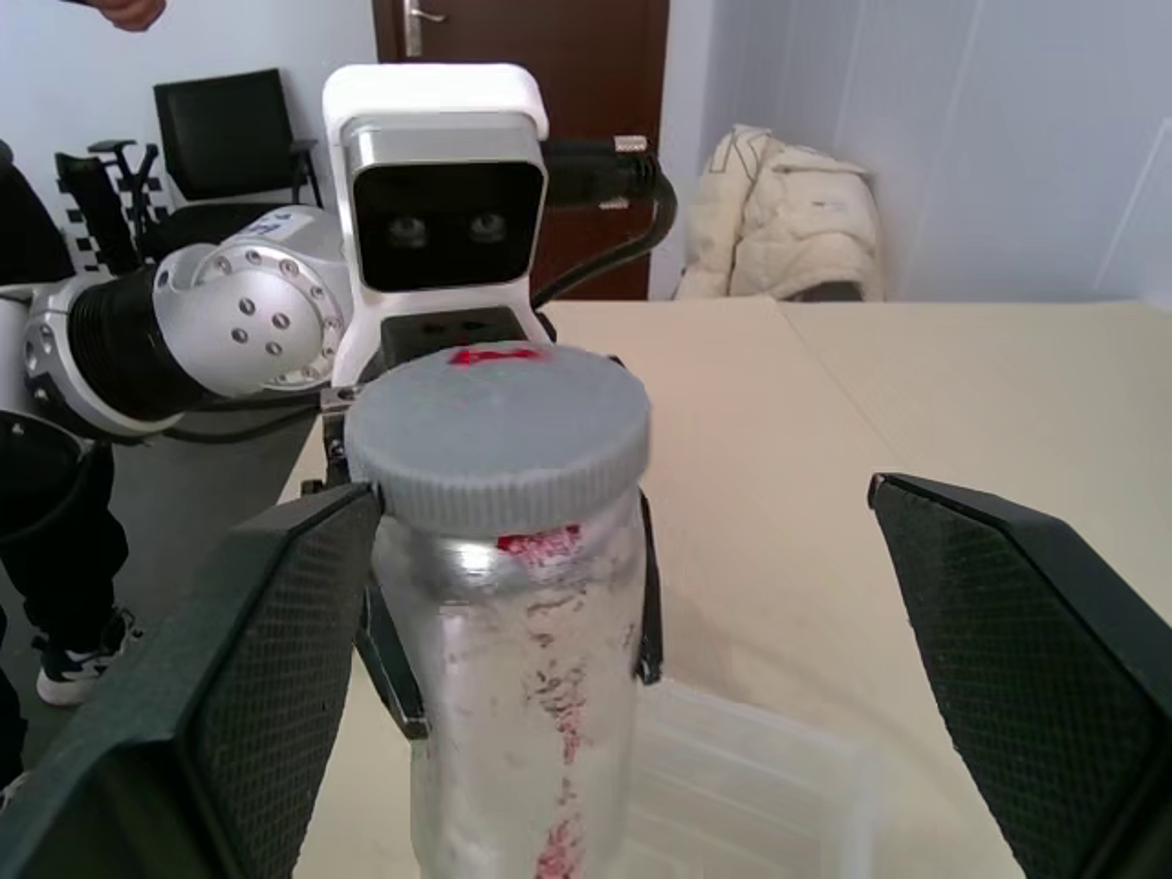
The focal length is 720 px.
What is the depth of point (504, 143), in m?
0.157
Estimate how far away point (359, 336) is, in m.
0.185
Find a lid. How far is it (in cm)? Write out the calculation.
Position in the image: (502, 438)
Endpoints: (347, 439), (649, 439)
Span in the image = 649 − 347 = 302 px
Actual span ≈ 4.8 cm
Distance = focal length × actual span ÷ span in the image = 720 × 4.8 ÷ 302 = 11.4 cm
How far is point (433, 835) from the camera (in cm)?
13.6
